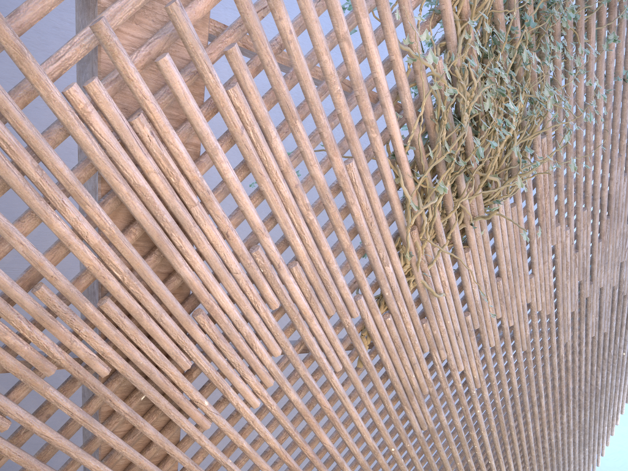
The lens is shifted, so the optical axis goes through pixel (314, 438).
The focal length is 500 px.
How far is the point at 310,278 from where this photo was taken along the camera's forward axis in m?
1.53

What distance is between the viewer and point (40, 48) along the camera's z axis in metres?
2.06

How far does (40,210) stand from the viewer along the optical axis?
999 millimetres

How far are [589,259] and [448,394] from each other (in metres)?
1.26

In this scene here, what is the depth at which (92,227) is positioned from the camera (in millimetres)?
1129

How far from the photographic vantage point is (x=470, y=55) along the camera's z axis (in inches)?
62.4

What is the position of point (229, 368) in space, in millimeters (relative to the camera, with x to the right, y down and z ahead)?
(-245, -204, 1469)

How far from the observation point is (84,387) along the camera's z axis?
141 cm

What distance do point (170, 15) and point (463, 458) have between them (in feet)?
8.18

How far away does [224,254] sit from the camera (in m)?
1.30

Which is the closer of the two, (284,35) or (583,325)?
(284,35)

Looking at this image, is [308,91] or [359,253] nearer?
[308,91]

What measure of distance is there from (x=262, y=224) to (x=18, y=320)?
0.65 metres

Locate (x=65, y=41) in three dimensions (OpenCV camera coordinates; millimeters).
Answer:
(-1032, -1647, 2094)

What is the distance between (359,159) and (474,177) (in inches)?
24.0

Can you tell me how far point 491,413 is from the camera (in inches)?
110

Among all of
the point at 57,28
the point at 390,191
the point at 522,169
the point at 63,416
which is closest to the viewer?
the point at 390,191

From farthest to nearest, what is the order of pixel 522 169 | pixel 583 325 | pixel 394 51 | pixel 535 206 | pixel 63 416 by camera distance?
1. pixel 535 206
2. pixel 583 325
3. pixel 63 416
4. pixel 522 169
5. pixel 394 51

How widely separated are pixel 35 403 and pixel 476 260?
7.44 feet

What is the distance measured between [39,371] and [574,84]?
2168 millimetres

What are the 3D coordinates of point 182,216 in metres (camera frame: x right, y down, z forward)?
(-0.31, -0.52, 1.19)

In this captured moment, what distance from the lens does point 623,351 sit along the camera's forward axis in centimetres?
398

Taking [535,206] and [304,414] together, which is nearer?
[304,414]
